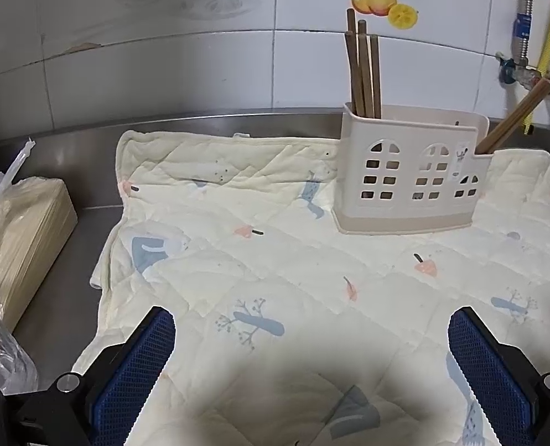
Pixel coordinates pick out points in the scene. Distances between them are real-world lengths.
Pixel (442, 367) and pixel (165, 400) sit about 9 in from each other.
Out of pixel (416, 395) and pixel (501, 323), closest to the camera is pixel (416, 395).
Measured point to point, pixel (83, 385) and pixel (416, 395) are 9 in apart.
